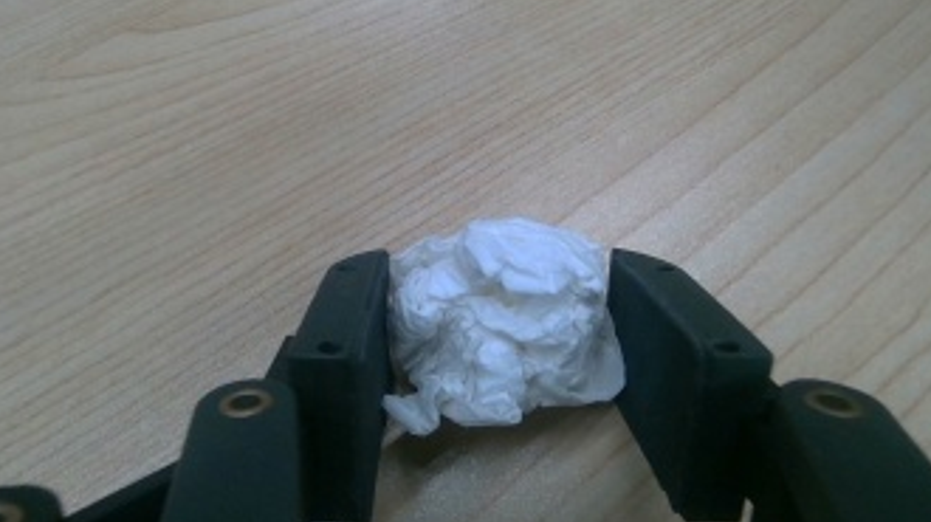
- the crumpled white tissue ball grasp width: 32mm
